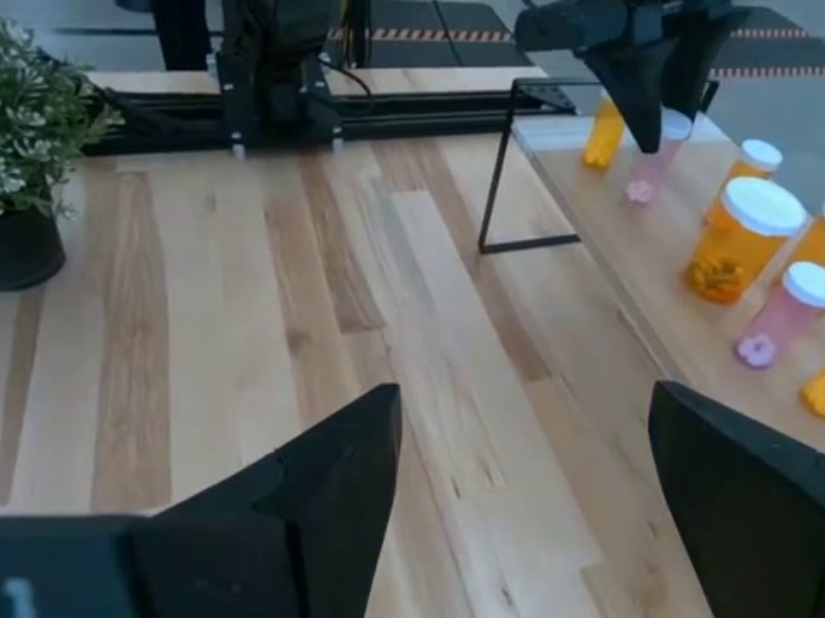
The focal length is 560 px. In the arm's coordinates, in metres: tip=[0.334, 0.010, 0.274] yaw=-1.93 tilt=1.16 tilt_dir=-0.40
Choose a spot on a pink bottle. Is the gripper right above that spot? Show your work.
Pink bottle: pixel (810, 289)
Where the gripper would land: below the image
Error right in the image ≈ 0.161 m
Error up in the image ≈ 0.137 m
Image right, in the arm's axes = (cos(yaw), sin(yaw)) = (cos(-1.93), sin(-1.93)) = (-0.352, -0.936)
Image up, in the arm's axes = (-sin(yaw), cos(yaw)) = (0.936, -0.352)
Move = error right · image right + error up · image up = 0.161 · (-0.352, -0.936) + 0.137 · (0.936, -0.352) = (0.072, -0.199) m
Target = tip + move = (0.334, 0.010) + (0.072, -0.199) = (0.406, -0.189) m
Length of the move = √(0.072² + (-0.199)²) = 0.212 m
Lined up (within 0.02 m)? 0.212 ≥ 0.02, so no
